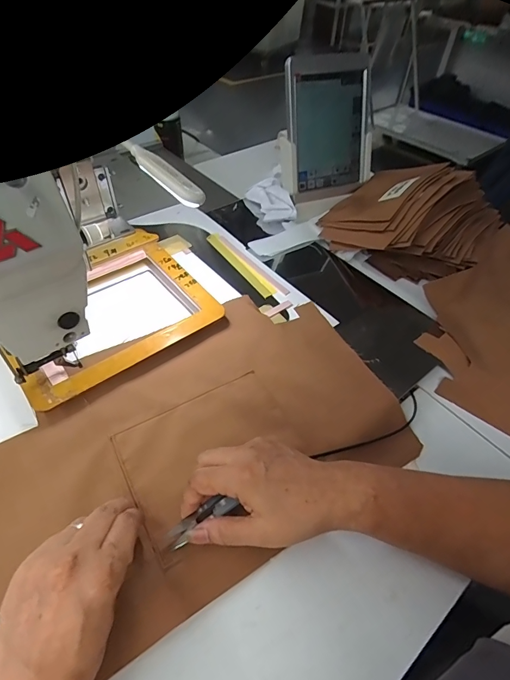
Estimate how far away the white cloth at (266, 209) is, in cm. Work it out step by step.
Edges: (257, 183), (285, 229)
Physical size ≈ 9.8 cm
Apparent size = sqrt((285 - 257)^2 + (229 - 183)^2) = 54 px
Focal length ≈ 380 px
Depth = focal length * physical size / apparent size = 380 * 9.8 / 54 = 69.0 cm
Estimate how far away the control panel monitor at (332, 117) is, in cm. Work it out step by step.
Edges: (329, 52), (329, 195)
Physical size ≈ 24.2 cm
Apparent size = 195 - 52 = 143 px
Depth = focal length * physical size / apparent size = 380 * 24.2 / 143 = 64.3 cm
